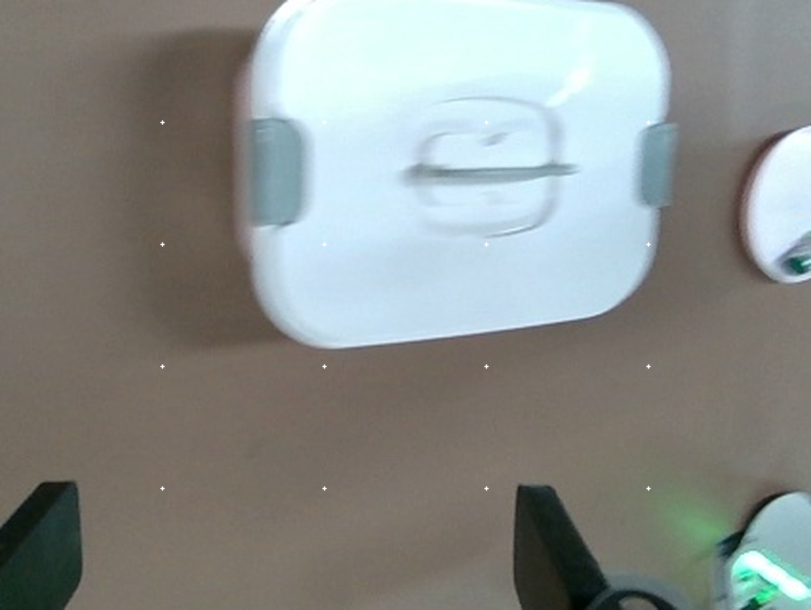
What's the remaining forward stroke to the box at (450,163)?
about 34.3 centimeters
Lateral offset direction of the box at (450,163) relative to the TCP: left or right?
right
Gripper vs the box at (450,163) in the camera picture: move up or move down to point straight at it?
up
